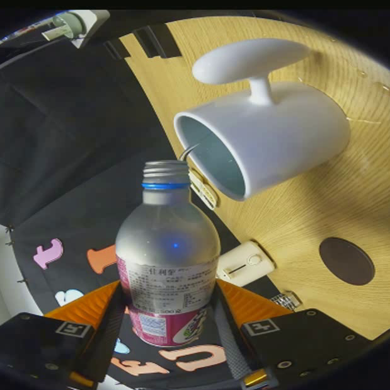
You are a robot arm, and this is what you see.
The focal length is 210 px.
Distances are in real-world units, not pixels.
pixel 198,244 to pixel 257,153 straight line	2 inches
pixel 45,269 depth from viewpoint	35 inches
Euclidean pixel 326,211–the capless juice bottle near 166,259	7 inches
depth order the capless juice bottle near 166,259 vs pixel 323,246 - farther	Pixel 323,246
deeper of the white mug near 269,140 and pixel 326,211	Pixel 326,211
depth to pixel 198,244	4 inches
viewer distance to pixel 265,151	4 inches
